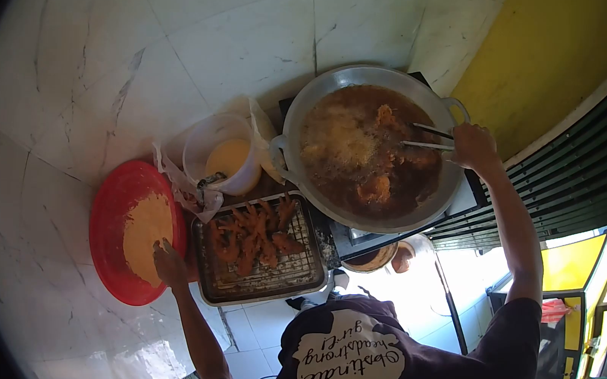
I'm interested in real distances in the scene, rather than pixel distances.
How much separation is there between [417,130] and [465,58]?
18.38 inches

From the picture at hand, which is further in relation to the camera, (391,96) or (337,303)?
(391,96)

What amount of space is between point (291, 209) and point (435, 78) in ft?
2.31

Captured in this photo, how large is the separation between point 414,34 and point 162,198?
94.2 cm

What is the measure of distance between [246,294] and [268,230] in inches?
8.43

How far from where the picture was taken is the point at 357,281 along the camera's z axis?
1242 millimetres

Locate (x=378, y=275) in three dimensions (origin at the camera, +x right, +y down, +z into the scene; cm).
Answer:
(42.2, 50.2, 123.3)

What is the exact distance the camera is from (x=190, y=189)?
1.957ft

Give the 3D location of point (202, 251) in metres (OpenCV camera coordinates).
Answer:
(-0.315, 0.193, 0.657)

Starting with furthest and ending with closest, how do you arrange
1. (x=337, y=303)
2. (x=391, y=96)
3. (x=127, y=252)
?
(x=127, y=252)
(x=391, y=96)
(x=337, y=303)

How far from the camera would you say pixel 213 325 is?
3.537 feet

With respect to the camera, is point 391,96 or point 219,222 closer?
point 391,96

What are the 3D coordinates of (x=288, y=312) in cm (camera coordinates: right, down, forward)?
(-9.7, 71.0, 121.5)

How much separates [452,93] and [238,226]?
97.3 centimetres

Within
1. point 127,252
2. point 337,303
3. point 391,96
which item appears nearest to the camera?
point 337,303

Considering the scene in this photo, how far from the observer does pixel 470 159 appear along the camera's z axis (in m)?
0.34

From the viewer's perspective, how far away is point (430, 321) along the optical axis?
3.619 feet

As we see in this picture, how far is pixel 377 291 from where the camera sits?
1.23 meters

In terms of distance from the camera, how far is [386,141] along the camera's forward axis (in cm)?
51.6

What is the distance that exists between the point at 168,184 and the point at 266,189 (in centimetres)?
29.6

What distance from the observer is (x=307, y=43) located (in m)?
0.46

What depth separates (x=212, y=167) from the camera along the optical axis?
69.2 centimetres

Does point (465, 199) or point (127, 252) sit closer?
point (465, 199)
